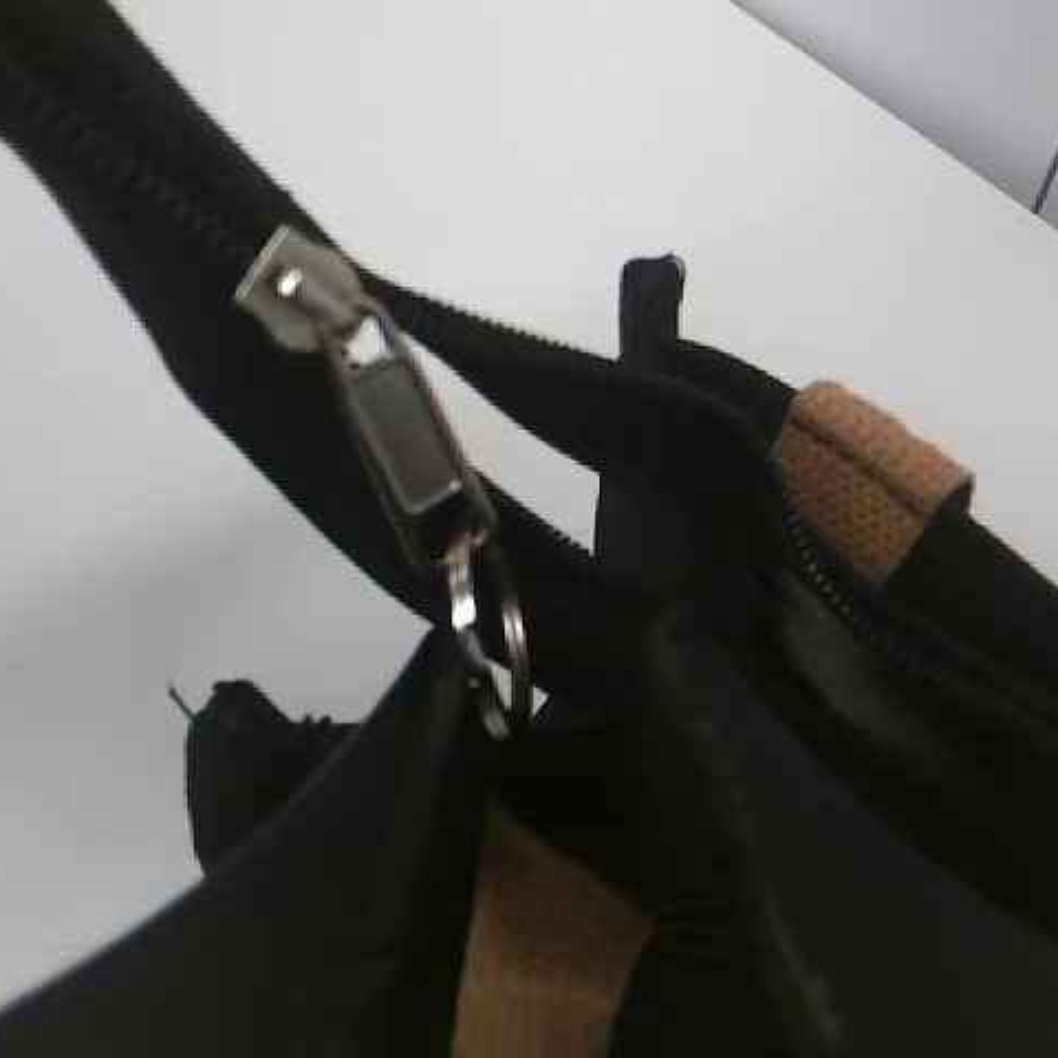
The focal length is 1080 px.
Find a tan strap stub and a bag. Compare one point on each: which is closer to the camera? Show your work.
Tan strap stub: at (867, 483), depth ≈ 17.1 cm
Bag: at (843, 794), depth ≈ 8.5 cm
Compare the depths: 8.5 < 17.1
Closer: bag
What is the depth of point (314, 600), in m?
0.337
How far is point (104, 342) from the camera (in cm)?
39.2
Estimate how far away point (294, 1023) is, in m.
0.056
